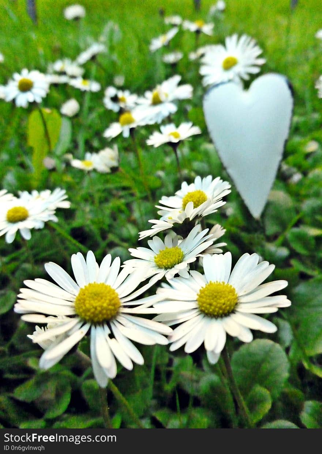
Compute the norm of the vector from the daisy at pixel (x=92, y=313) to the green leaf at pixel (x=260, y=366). Around 5.3cm.
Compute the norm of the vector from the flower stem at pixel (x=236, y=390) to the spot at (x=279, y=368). Around 2.9cm.
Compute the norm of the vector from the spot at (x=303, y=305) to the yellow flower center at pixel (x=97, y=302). Around 7.8cm.
